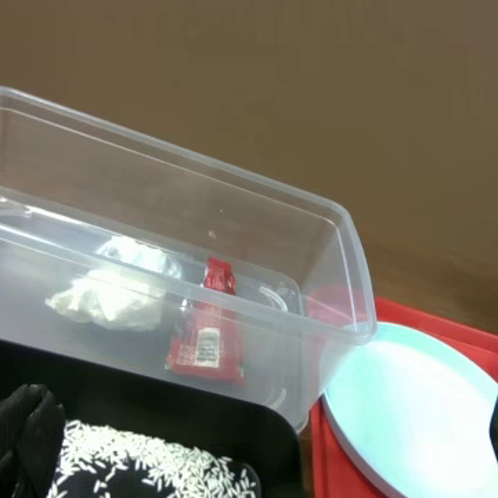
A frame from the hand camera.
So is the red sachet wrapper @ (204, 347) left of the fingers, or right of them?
left
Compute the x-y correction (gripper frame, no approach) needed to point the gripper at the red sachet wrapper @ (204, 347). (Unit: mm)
42 to the left / 91 down
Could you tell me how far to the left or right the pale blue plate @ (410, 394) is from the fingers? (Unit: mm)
110 to the right
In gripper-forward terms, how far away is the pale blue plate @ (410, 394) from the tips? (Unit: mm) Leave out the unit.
210
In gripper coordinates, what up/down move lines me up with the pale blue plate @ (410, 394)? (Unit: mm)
199 down
